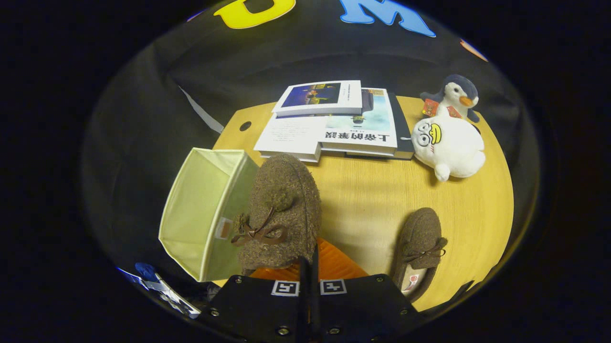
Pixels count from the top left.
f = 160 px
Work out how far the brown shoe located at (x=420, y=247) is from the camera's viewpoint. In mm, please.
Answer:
Roughly 183 mm from the viewpoint.
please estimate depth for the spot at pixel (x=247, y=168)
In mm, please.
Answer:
The depth is 241 mm.
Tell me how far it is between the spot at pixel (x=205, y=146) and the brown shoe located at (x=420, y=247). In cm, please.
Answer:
About 111.2 cm.
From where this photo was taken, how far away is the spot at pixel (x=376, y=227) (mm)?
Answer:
The camera is 280 mm from the spot at pixel (x=376, y=227).
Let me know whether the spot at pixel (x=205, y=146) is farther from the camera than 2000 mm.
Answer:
no
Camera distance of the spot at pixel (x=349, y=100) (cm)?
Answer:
The camera is 33.4 cm from the spot at pixel (x=349, y=100).
